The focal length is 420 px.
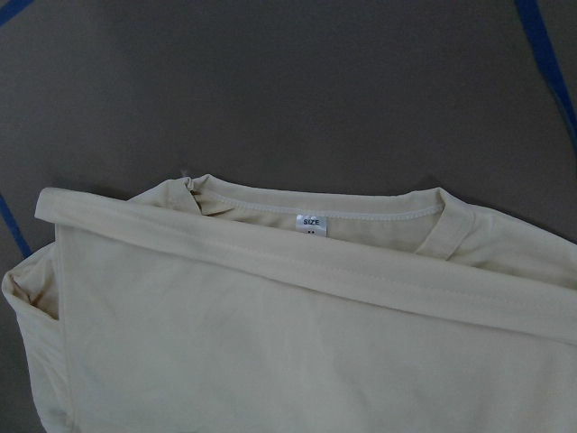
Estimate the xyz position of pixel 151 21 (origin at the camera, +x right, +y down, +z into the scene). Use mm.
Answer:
(-89, -125, 268)

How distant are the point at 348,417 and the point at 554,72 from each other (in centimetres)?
25.2

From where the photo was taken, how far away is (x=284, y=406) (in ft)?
1.001

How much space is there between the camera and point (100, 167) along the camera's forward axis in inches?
11.90

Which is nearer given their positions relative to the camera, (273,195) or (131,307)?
(273,195)

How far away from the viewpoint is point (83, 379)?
339mm

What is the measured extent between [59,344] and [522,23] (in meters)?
0.398

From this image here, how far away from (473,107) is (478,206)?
5.8 cm

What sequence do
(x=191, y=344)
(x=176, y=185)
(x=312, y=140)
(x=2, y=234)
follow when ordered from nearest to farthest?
(x=312, y=140)
(x=176, y=185)
(x=191, y=344)
(x=2, y=234)

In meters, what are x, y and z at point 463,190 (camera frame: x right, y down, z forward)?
(0.105, -0.015, 0.251)

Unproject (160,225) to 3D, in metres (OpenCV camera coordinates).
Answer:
(-0.093, 0.007, 0.300)

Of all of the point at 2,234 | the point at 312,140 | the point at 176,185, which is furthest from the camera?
the point at 2,234

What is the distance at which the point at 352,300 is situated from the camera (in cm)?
27.7

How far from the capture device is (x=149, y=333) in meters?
0.319

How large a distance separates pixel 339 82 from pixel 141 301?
0.705 ft

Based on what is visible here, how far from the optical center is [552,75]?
227mm

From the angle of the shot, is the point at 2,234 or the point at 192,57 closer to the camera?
the point at 192,57

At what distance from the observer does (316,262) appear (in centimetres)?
27.3

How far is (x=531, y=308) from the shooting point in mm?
247

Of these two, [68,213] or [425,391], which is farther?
[68,213]

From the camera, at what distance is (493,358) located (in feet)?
0.869

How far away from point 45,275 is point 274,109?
0.758 feet

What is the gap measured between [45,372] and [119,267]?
126mm
